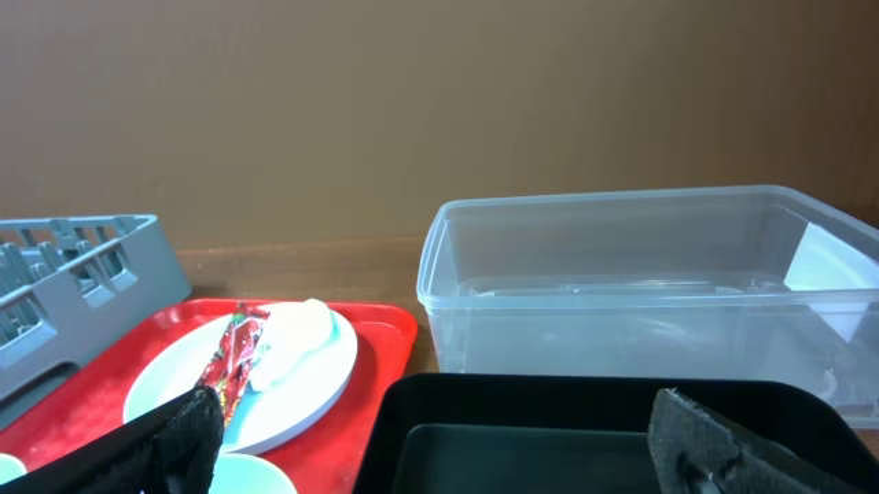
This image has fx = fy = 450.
1. Looking at this frame, should the TCP go left to align with the tissue near (295, 336)?
Yes
